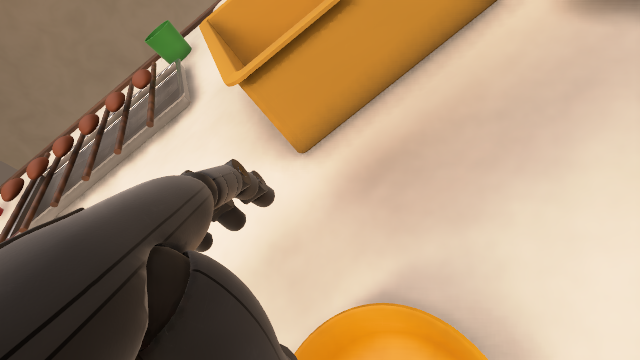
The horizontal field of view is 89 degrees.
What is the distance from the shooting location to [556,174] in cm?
24.1

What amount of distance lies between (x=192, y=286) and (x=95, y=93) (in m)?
5.807

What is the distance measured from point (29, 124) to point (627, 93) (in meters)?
6.241

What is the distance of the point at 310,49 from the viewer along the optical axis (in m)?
0.341

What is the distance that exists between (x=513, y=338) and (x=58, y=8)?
5622mm

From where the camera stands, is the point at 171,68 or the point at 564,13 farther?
the point at 171,68

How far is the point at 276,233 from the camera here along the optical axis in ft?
1.172

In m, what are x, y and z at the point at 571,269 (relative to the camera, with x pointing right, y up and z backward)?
(0.157, -0.056, -0.203)

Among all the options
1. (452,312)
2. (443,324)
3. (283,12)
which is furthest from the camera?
(283,12)

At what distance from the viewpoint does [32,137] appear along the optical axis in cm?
474.3

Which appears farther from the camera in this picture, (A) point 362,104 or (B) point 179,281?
(A) point 362,104

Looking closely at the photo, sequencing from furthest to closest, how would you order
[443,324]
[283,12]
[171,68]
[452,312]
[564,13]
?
[171,68]
[283,12]
[564,13]
[452,312]
[443,324]

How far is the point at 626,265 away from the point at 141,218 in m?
0.253

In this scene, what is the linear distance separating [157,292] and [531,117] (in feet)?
1.017

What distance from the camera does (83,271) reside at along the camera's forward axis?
0.061 meters

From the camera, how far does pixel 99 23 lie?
14.137ft

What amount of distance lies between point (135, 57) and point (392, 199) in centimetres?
543.6

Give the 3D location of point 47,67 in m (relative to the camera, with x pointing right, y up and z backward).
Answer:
(-3.649, 1.506, -4.362)

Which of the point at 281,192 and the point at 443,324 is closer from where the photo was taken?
the point at 443,324

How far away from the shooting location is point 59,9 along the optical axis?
13.412 ft

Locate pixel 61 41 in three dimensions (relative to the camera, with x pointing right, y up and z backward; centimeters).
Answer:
(-338.6, 181.4, -426.7)

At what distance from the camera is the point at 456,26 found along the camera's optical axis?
1.283 feet

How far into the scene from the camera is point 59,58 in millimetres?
4356
